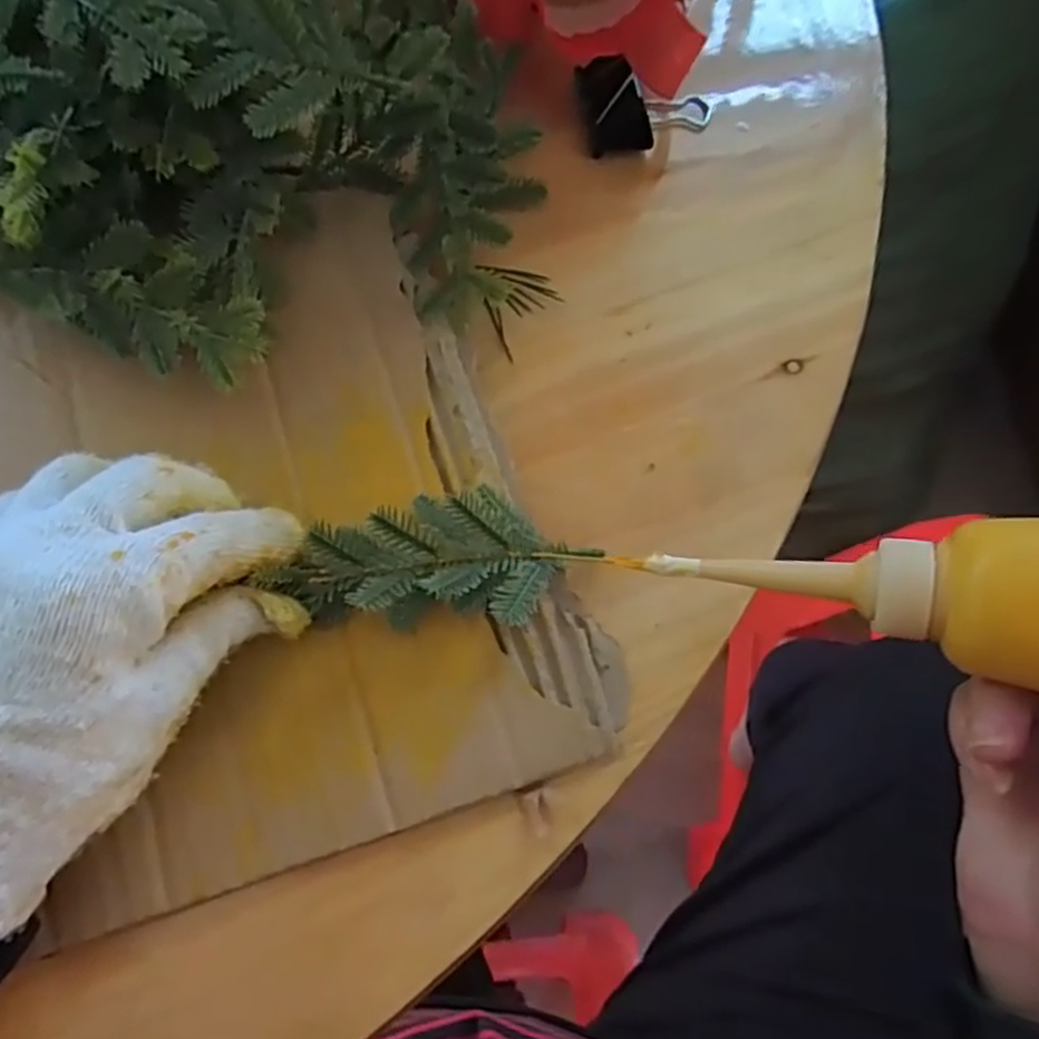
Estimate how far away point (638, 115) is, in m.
0.349
